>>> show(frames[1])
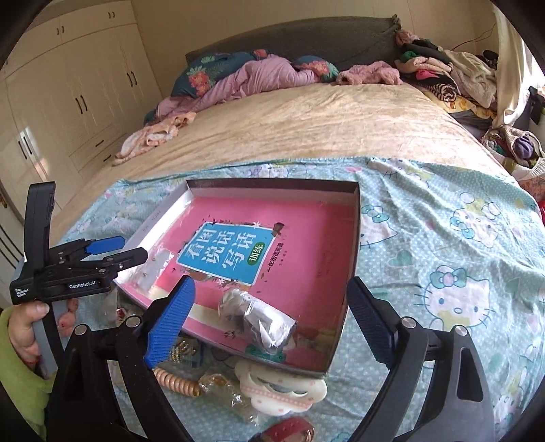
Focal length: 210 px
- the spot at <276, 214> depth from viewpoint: 29 centimeters
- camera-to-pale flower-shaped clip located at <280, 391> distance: 12 centimeters
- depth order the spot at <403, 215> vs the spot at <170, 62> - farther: the spot at <170, 62>
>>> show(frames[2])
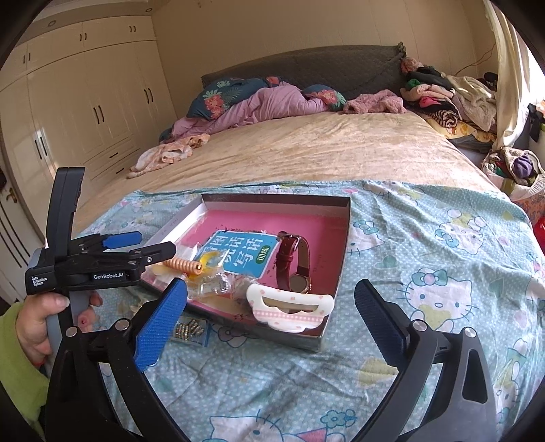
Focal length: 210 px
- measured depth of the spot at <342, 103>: 122 centimeters
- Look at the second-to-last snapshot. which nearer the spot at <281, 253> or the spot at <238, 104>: the spot at <281, 253>
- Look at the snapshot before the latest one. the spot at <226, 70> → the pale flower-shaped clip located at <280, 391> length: 156 centimeters
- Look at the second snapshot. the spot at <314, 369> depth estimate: 16 centimeters
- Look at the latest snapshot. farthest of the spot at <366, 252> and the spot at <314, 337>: the spot at <366, 252>
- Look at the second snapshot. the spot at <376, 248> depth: 25 centimeters
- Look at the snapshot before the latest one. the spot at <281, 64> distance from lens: 110 centimeters
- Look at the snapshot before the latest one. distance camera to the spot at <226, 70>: 112 centimeters
